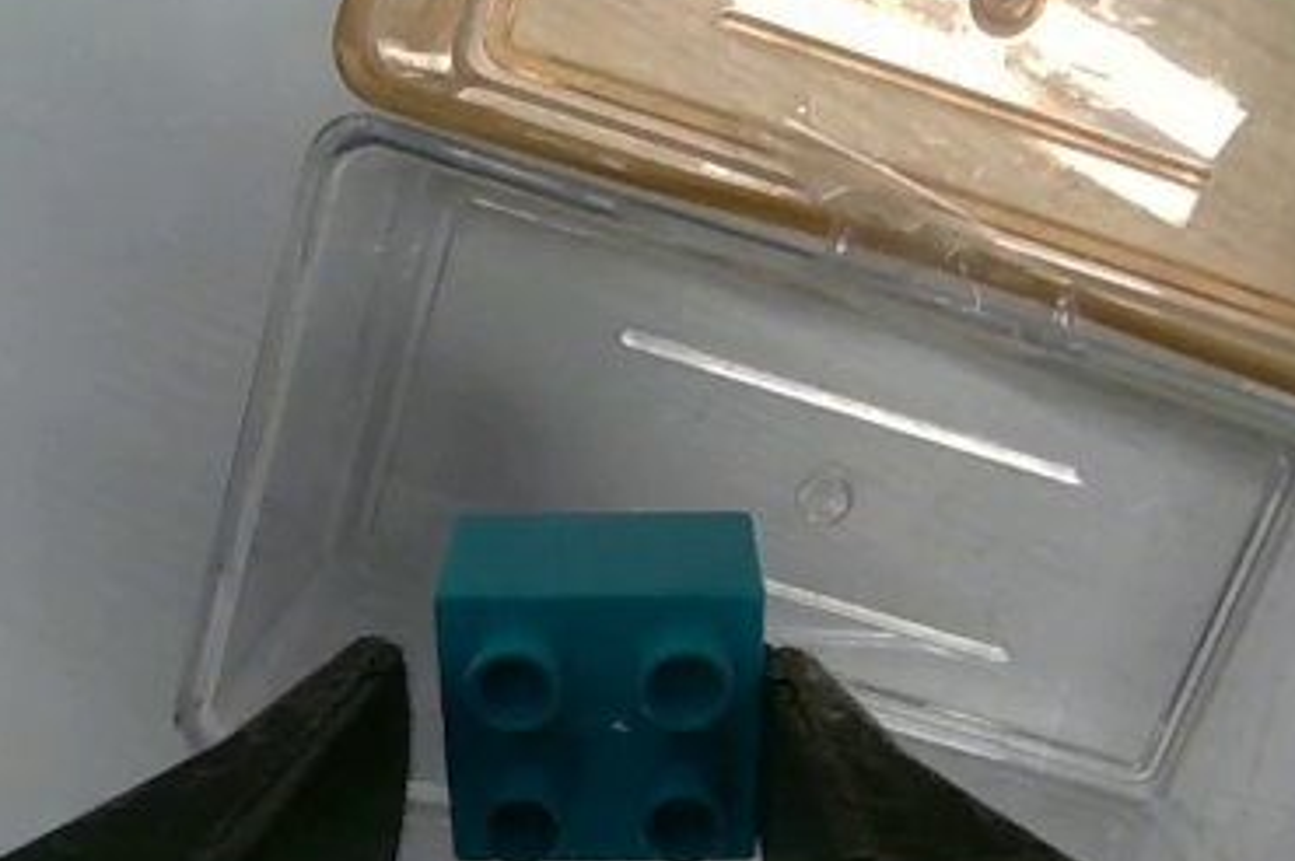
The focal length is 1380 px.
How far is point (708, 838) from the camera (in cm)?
14.3
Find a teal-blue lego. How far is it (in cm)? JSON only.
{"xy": [596, 631], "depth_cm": 13.5}
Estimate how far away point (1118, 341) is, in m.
0.17
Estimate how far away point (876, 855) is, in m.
0.09
